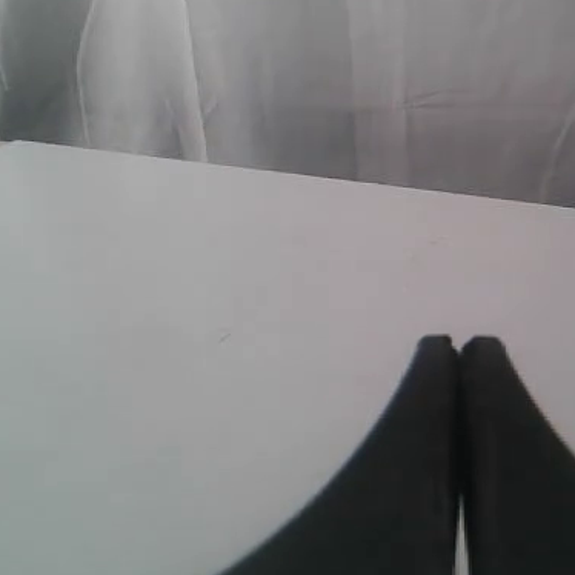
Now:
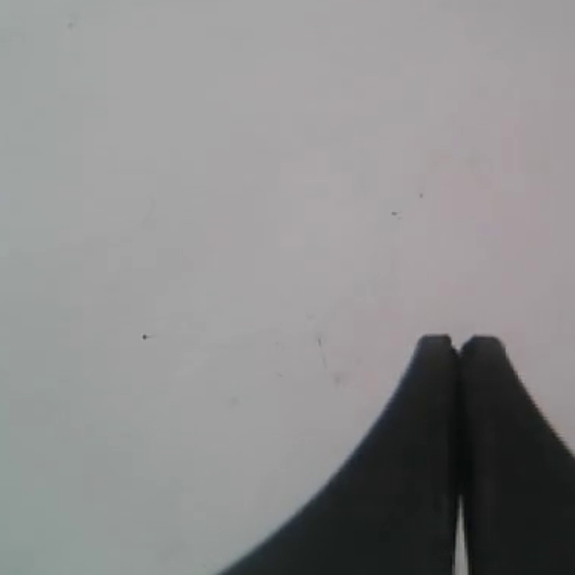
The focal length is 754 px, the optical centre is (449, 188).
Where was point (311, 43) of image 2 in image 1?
hidden
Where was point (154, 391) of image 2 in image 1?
out of view
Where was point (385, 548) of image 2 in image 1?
on the gripper
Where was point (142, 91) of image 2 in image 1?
[271, 413]
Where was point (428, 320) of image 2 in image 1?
out of view
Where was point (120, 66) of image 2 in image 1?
[256, 384]
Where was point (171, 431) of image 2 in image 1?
out of view
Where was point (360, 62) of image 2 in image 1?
hidden
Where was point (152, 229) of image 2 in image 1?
hidden
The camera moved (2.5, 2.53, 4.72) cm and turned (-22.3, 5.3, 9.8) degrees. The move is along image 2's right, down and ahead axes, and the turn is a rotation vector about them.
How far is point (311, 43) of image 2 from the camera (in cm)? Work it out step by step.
Same point in image 1: hidden, so can't triangulate
Depth by eye ≈ 41.9 cm
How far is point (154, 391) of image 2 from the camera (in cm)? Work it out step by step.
Same point in image 1: out of view, so can't triangulate
Depth by eye ≈ 25.8 cm
